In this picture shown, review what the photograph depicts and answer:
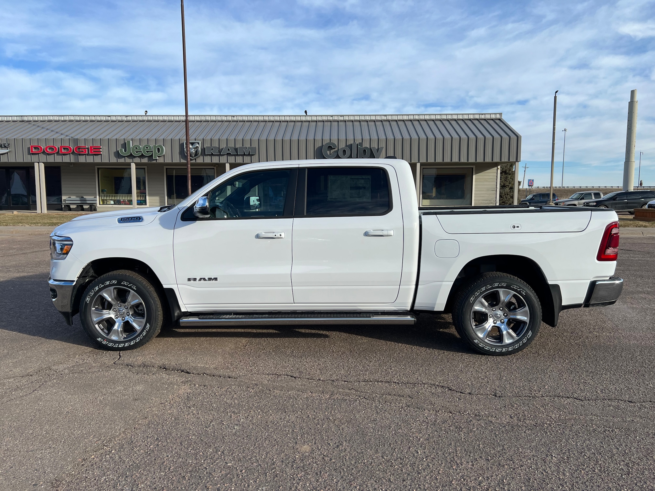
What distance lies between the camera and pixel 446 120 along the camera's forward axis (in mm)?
25672

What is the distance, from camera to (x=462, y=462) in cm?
270

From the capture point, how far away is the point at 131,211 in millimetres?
5035

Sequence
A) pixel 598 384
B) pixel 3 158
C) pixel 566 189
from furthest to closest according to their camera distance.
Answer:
pixel 566 189 > pixel 3 158 > pixel 598 384

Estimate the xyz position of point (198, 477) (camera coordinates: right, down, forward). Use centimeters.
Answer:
(-71, 129, 255)

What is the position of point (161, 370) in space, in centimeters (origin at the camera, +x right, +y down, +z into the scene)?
(-147, 111, 409)

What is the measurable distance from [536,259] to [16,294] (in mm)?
7099

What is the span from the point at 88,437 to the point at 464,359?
10.3ft

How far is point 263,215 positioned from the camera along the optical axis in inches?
178

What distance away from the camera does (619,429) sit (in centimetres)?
305

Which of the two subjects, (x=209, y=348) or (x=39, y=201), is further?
(x=39, y=201)

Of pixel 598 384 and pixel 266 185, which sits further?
pixel 266 185

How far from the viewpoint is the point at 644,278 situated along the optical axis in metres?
8.23

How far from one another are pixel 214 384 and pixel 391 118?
24308 mm

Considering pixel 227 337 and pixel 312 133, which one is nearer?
pixel 227 337

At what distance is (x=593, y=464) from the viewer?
2662mm

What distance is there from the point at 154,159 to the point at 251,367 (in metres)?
22.3

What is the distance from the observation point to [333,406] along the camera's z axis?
11.1 ft

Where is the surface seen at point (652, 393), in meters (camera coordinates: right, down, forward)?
(2.53, 1.15, 3.59)

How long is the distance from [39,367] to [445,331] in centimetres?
406

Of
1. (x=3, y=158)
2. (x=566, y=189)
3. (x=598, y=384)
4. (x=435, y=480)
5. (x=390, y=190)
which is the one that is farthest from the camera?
(x=566, y=189)

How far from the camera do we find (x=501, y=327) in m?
4.40

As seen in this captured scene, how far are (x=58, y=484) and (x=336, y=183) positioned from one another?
321 centimetres
